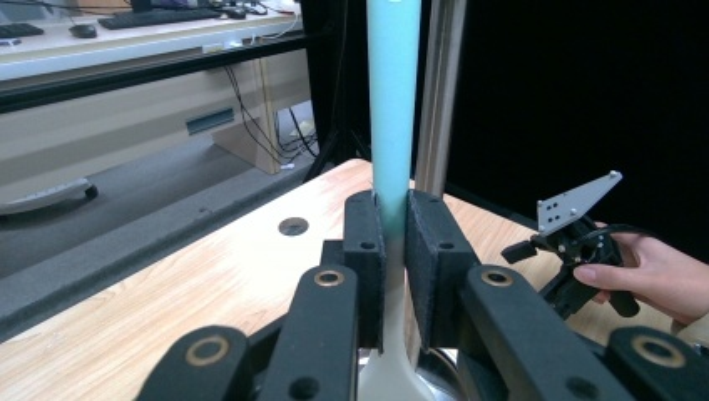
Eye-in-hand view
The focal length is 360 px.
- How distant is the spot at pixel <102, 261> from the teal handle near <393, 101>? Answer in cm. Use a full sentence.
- The real-world distance between the teal handle near <393, 101> and the spot at pixel <102, 261> is approximately 162.1 cm.
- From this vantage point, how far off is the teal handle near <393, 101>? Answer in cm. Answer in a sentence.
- The distance between the camera and the teal handle near <393, 101> comes out to 8.3 cm.
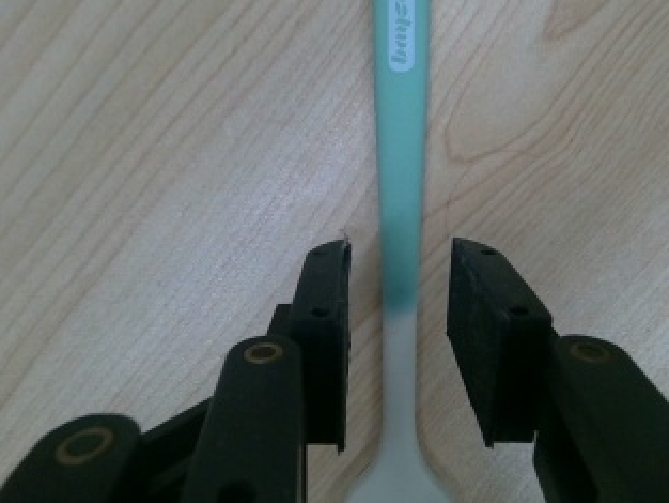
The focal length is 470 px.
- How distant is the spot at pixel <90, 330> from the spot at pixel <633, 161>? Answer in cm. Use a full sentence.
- The real-world distance between the spot at pixel <633, 161> and the spot at pixel <90, 330> is approximately 16.4 cm.
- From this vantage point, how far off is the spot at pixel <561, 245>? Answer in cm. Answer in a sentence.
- The distance between the camera and the spot at pixel <561, 245> comes out to 12.8 cm.
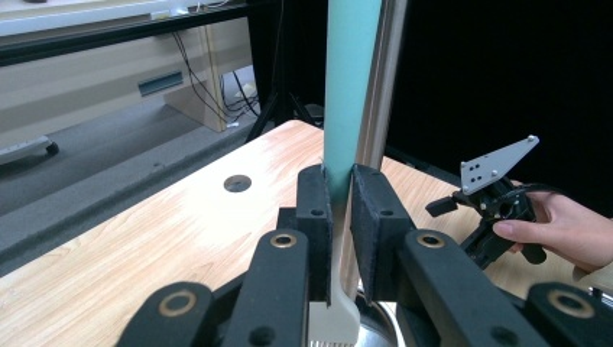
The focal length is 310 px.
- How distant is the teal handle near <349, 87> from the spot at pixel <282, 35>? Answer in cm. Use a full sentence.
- The real-world distance between the spot at pixel <282, 35> and the teal handle near <349, 87> is approximately 139.8 cm.
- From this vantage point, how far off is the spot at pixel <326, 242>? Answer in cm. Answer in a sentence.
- The distance between the camera and the spot at pixel <326, 242> comes out to 7.8 cm.
